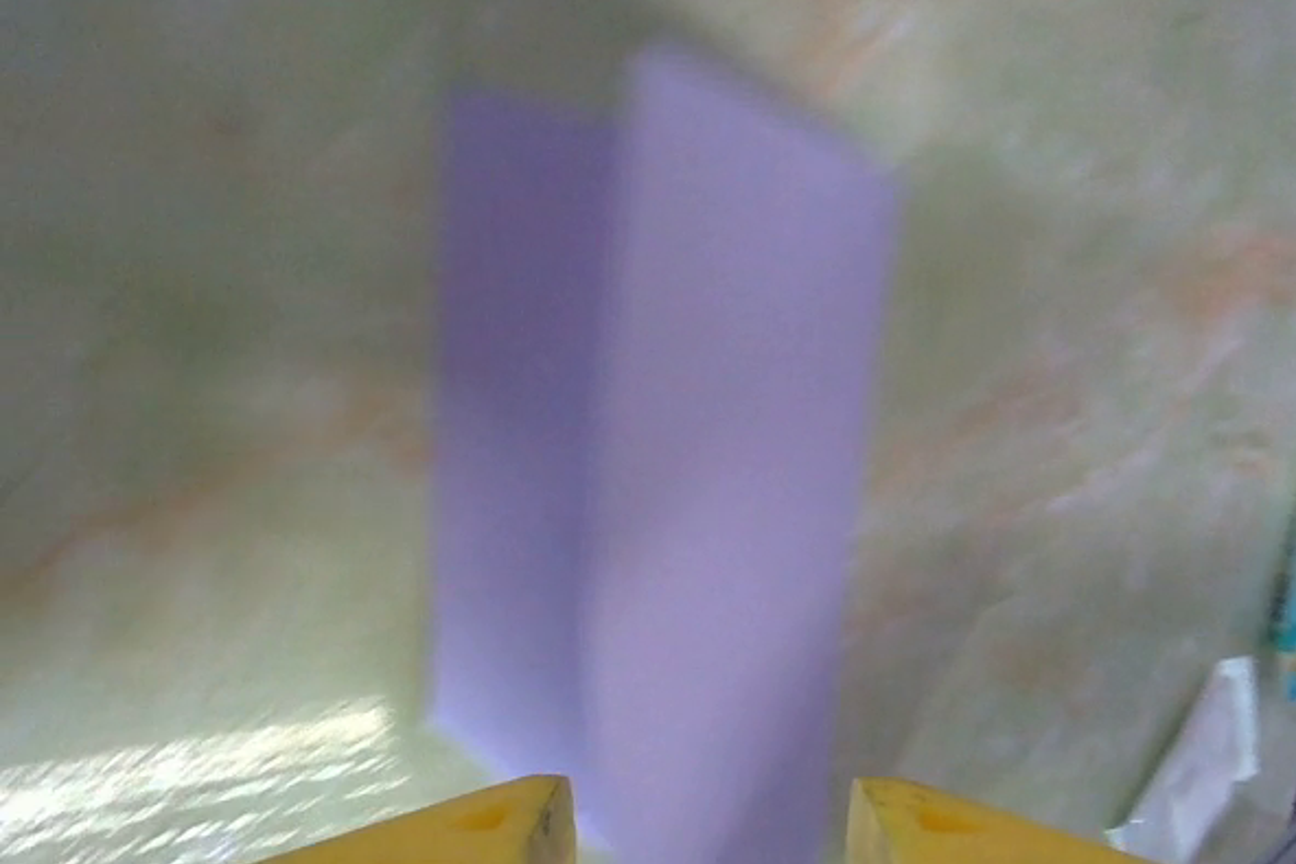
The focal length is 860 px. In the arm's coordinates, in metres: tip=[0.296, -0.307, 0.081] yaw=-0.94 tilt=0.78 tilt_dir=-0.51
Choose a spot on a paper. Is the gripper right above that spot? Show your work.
Paper: pixel (723, 519)
Spot straight below the gripper: (458, 614)
Gap right in the picture ≈ 0.057 m
Gap up in the picture ≈ 0.008 m
Picture right, in the arm's axes = (cos(yaw), sin(yaw)) = (cos(-0.94), sin(-0.94)) = (0.590, -0.808)
Picture up, in the arm's axes = (-sin(yaw), cos(yaw)) = (0.808, 0.590)
Move = gap right × picture right + gap up × picture up = 0.057 × (0.590, -0.808) + 0.008 × (0.808, 0.590) = (0.040, -0.041) m
New position = tip + move = (0.296, -0.307) + (0.040, -0.041) = (0.336, -0.348) m
Distance to move = √(0.040² + (-0.041)²) = 0.057 m
Lined up (within 0.02 m)? 0.057 ≥ 0.02, so no
